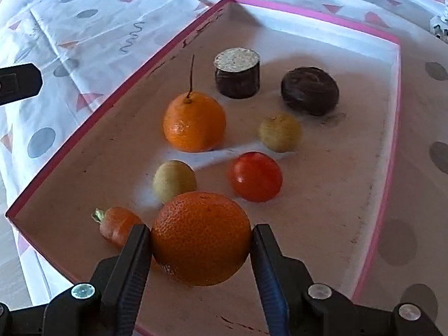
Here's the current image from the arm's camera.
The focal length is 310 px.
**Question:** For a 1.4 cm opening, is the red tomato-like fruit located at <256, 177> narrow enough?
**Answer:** No

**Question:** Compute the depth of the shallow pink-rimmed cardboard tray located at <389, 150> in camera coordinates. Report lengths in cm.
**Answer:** About 16.5 cm

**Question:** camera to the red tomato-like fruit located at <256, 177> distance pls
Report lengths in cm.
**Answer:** About 17.0 cm

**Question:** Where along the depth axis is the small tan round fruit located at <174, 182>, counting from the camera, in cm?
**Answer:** About 17.2 cm

